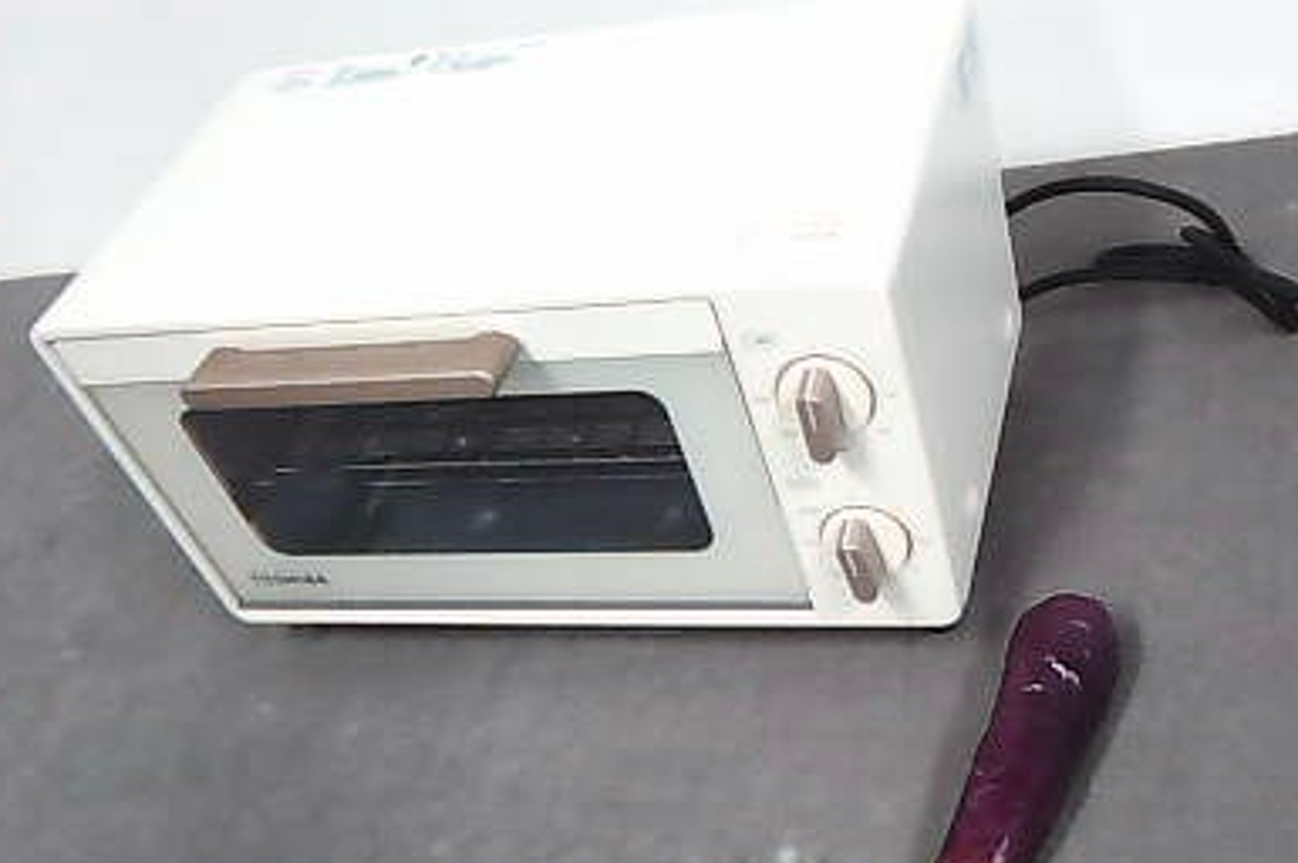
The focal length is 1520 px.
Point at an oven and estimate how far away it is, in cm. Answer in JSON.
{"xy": [564, 325], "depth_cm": 55.2}
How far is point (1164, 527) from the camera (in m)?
0.68
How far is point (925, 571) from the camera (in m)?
0.61
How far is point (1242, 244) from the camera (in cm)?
80.7
